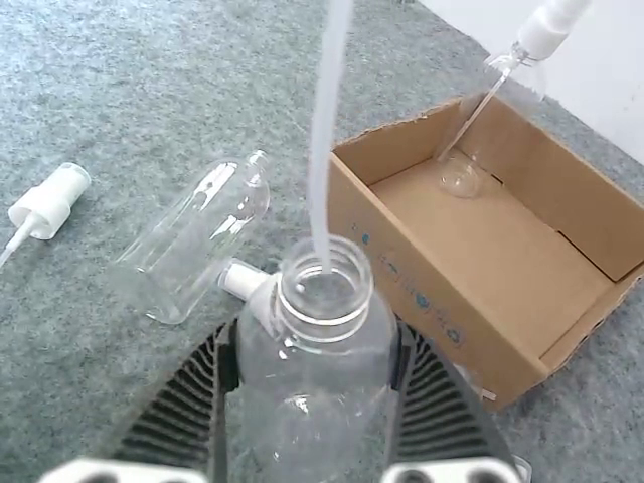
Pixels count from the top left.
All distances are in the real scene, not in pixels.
Operator: Quick check: how far is pixel (148, 459) from pixel (544, 445)? Reply in plain English.
Robot: roughly 0.220m
Operator: I'd like the distance from the camera to pixel (389, 73). Reply in plain English.
Robot: It's about 0.412m away.
Operator: From the camera, how far is pixel (369, 228)? Reply in plain English.
Robot: The camera is 0.244m from pixel (369, 228).
Operator: how far away is pixel (417, 73) from the camera in this shot
Reply in plain English.
Robot: 0.422m or so.
